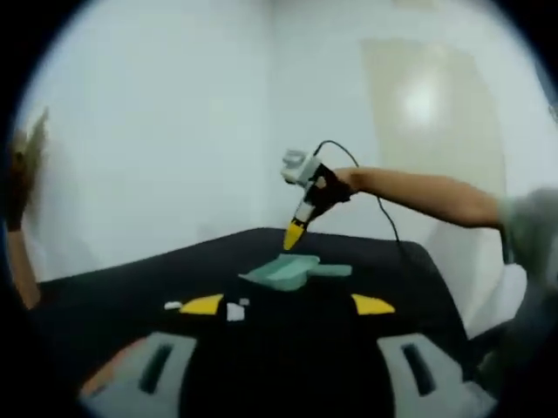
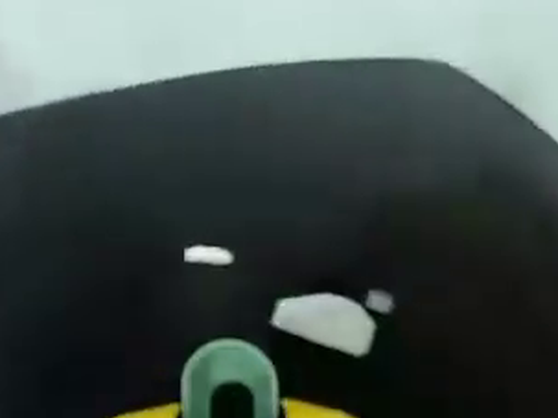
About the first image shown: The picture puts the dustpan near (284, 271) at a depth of 338 millimetres.
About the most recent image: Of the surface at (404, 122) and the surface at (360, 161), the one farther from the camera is the surface at (404, 122).
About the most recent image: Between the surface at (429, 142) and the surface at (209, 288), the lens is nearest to the surface at (209, 288).
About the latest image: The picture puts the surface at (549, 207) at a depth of 366 millimetres.
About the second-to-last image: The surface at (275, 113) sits 771 millimetres from the camera.
